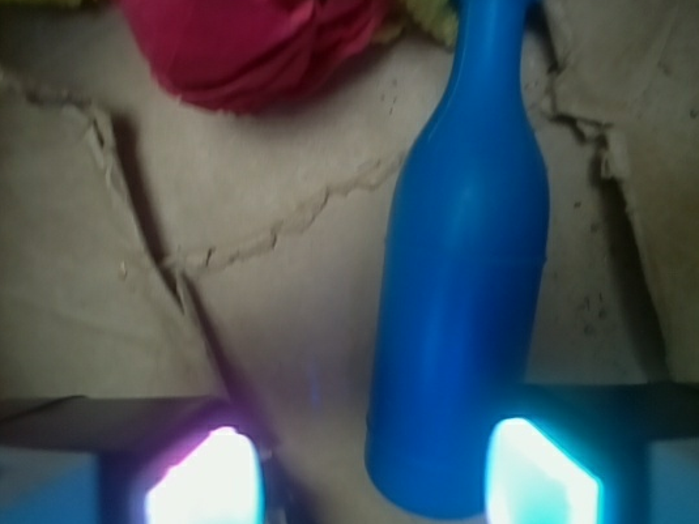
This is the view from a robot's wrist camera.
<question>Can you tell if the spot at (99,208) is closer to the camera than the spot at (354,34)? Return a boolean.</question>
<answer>false</answer>
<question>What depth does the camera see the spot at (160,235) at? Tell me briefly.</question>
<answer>That's 115 millimeters.</answer>
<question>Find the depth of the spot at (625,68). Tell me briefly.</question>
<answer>Estimated at 98 millimeters.</answer>
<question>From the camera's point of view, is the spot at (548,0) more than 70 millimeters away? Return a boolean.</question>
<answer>true</answer>
